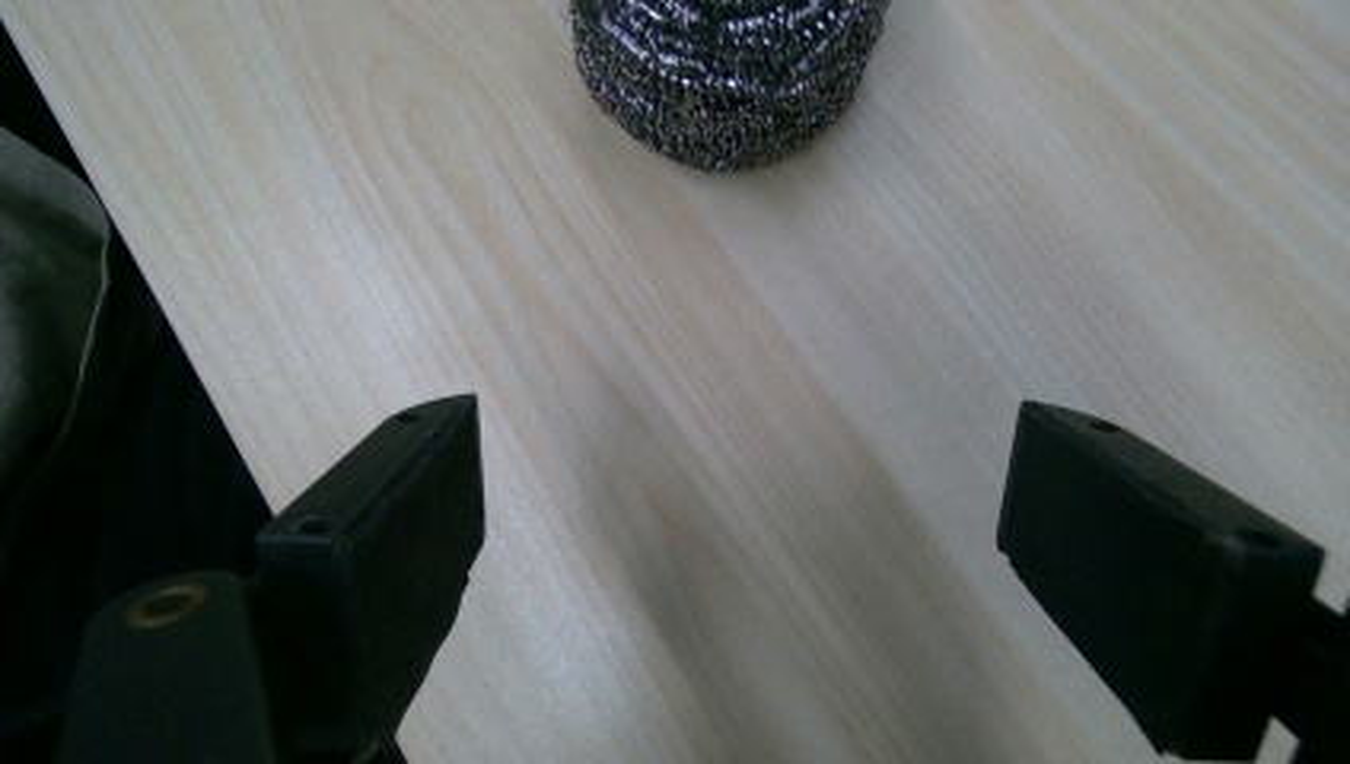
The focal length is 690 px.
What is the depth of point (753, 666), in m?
0.128
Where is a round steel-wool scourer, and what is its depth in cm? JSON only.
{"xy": [724, 77], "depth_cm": 11.0}
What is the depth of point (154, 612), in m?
0.059
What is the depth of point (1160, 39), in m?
0.135
